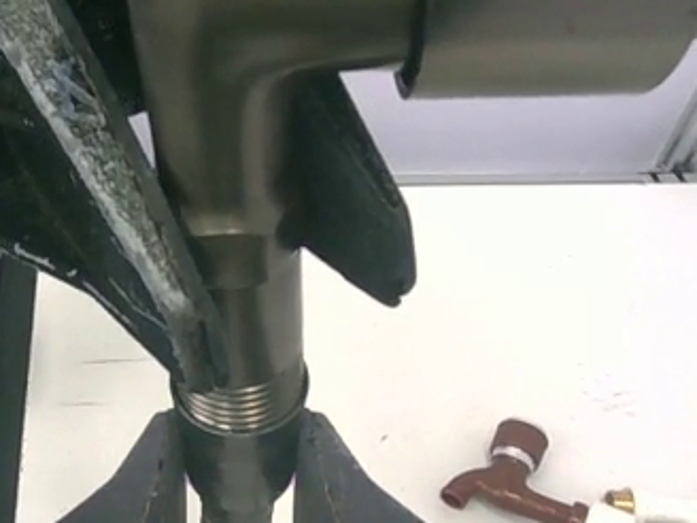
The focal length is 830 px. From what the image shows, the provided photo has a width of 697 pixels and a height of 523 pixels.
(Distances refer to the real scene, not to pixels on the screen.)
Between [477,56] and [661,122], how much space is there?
3.095ft

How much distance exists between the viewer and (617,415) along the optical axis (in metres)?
0.680

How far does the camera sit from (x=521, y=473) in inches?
23.50

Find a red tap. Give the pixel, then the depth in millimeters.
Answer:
(515, 479), 593 millimeters

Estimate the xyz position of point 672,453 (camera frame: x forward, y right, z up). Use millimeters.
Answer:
(660, 249, -150)

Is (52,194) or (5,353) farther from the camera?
(5,353)

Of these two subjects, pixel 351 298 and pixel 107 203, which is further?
pixel 351 298

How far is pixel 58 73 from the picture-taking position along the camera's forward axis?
9.0 cm

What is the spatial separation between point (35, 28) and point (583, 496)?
602mm

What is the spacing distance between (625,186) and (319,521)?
86.2 cm

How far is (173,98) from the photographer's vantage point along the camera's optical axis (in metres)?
0.085

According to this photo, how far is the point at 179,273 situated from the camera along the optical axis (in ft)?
0.290

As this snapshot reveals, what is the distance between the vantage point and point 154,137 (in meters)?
0.093

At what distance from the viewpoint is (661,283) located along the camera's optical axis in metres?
0.801

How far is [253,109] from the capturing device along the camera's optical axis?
8.6 cm

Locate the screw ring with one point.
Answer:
[239, 398]

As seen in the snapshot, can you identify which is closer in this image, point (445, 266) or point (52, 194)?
point (52, 194)

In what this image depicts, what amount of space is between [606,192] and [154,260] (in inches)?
33.50

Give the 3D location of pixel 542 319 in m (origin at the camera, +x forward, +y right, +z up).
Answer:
(0.744, 0.167, -0.052)
